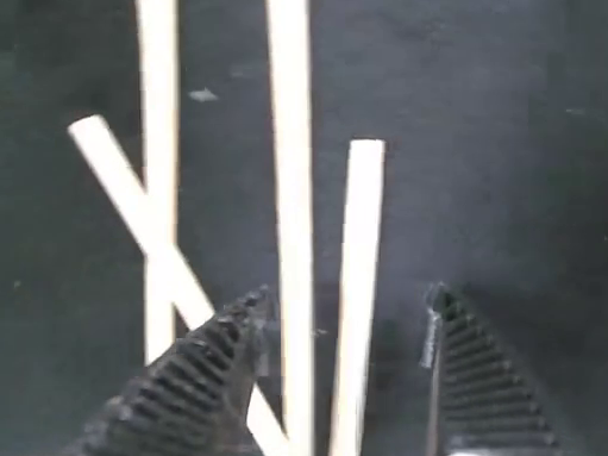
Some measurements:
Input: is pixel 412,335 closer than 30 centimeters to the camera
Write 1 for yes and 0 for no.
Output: 1
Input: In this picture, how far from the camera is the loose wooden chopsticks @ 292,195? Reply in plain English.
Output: Around 13.5 centimeters.
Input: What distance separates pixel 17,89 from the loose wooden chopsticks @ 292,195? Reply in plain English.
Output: roughly 6.8 centimeters
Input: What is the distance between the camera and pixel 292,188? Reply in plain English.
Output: 13.5 centimeters.
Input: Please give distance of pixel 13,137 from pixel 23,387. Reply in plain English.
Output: Just about 7.0 centimeters.
